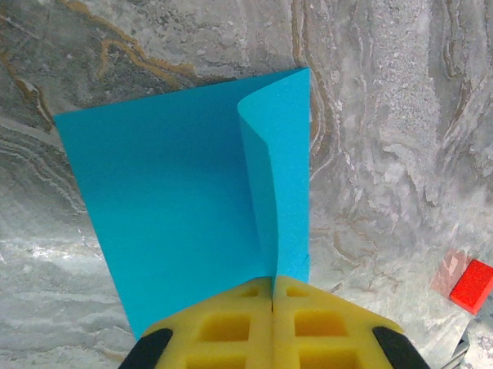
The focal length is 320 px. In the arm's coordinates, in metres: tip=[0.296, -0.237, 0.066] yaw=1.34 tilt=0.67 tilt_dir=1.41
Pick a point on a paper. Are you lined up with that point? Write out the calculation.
Paper: pixel (191, 175)
Going straight down, the gripper lands at: (197, 226)
Gap right in the image ≈ -0.001 m
Gap up in the image ≈ 0.022 m
Image right, in the arm's axes = (cos(yaw), sin(yaw)) = (cos(1.34), sin(1.34)) = (0.229, 0.973)
Image up, in the arm's axes = (-sin(yaw), cos(yaw)) = (-0.973, 0.229)
Move = gap right × image right + gap up × image up = -0.001 × (0.229, 0.973) + 0.022 × (-0.973, 0.229) = (-0.022, 0.004) m
Goal = tip + move = (0.296, -0.237) + (-0.022, 0.004) = (0.274, -0.233) m
Length of the move = √((-0.022)² + 0.004²) = 0.022 m
Lined up (within 0.02 m)? 0.022 ≥ 0.02, so no
